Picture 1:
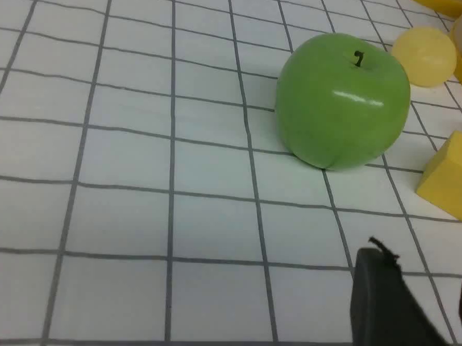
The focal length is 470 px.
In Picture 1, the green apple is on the right.
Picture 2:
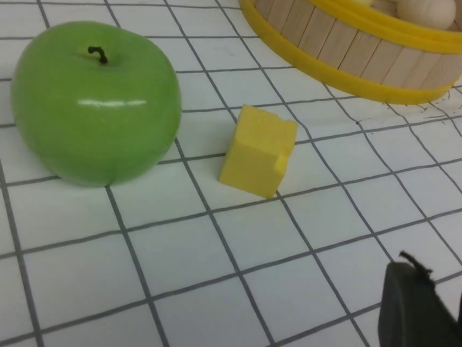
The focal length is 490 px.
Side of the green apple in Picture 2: left.
